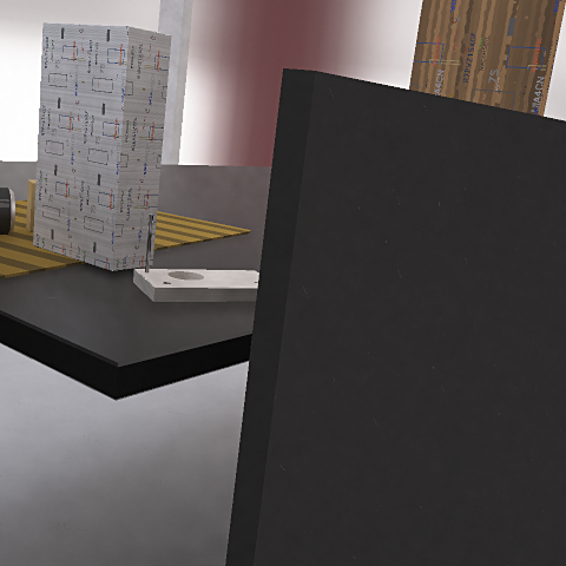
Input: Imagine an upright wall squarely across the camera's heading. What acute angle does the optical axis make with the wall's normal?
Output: Roughly 13°
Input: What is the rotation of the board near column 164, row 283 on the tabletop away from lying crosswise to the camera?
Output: Roughly 26°
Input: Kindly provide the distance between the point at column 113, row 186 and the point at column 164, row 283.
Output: Roughly 117 mm
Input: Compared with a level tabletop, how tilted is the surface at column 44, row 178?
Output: Roughly 90°
